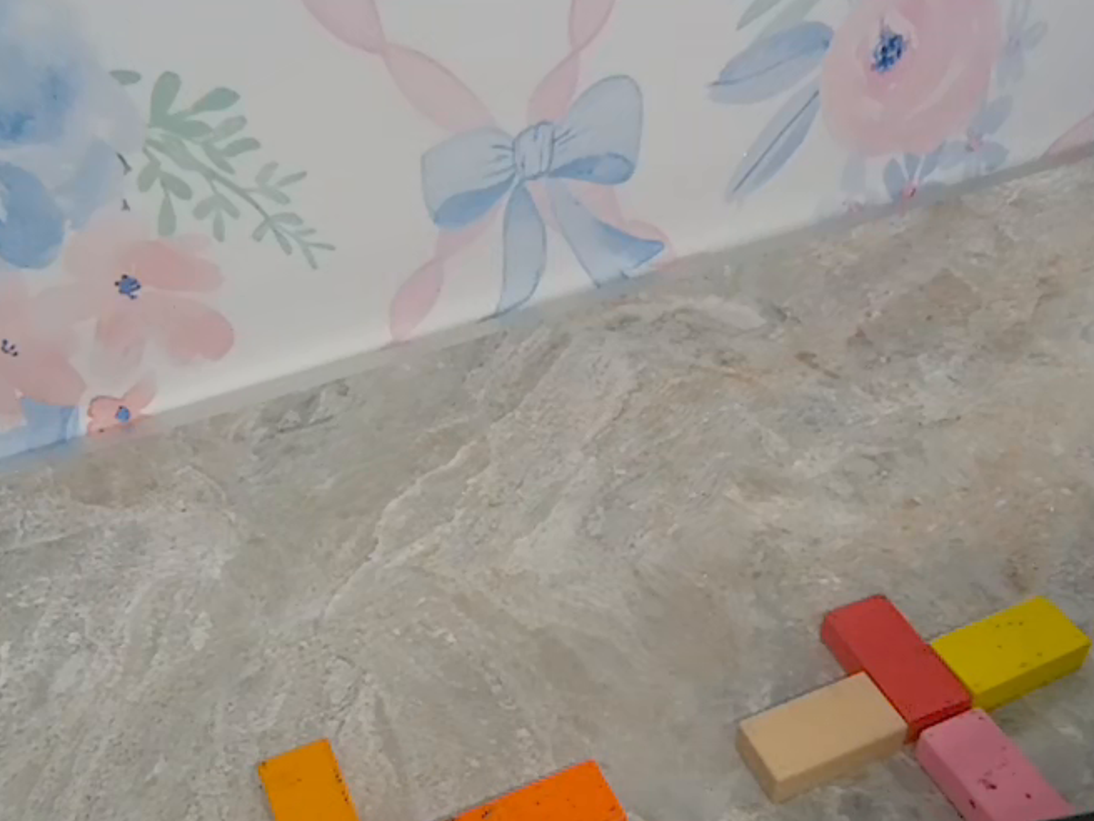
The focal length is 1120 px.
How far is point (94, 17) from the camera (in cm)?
51.6
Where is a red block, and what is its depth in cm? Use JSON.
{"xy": [889, 663], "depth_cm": 45.5}
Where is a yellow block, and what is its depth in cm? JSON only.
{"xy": [1023, 654], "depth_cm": 45.6}
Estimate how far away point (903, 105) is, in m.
0.745
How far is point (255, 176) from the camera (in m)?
0.587
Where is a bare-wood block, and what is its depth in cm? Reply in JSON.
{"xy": [823, 738], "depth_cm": 42.9}
